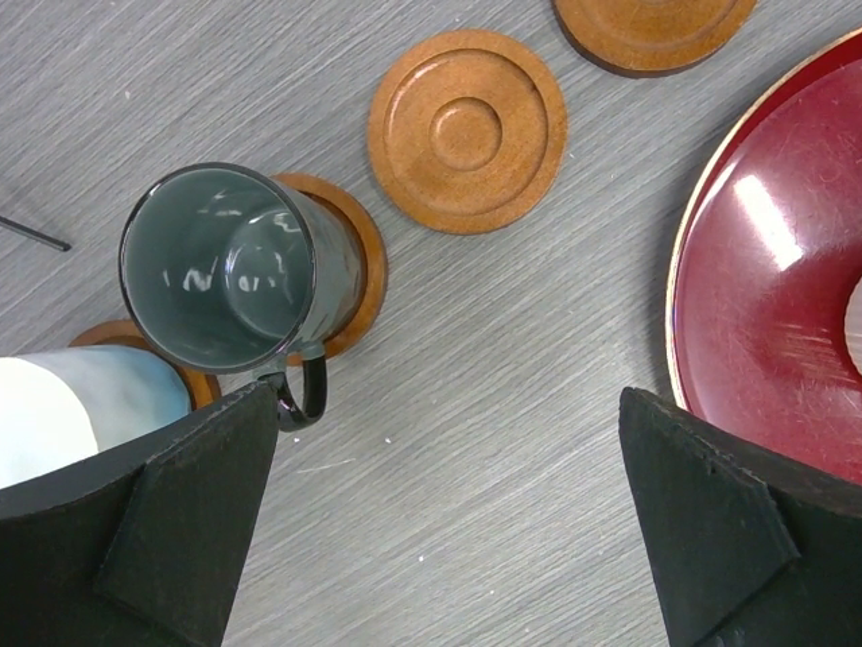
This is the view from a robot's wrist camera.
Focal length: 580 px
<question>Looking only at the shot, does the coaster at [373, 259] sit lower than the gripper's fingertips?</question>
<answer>No.</answer>
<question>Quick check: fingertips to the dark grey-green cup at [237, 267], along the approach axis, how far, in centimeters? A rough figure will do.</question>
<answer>15 centimeters.</answer>
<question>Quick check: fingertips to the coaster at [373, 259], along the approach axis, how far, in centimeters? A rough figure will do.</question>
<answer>16 centimeters.</answer>
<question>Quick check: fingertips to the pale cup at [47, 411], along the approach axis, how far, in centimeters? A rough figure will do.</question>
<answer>5 centimeters.</answer>
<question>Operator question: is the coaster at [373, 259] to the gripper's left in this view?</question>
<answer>Yes.</answer>
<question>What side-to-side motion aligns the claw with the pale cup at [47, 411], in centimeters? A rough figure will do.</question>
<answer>18 centimeters left.</answer>
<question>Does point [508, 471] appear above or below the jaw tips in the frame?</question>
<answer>Below.</answer>
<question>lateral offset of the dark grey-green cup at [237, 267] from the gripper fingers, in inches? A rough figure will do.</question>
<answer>5 inches left.</answer>
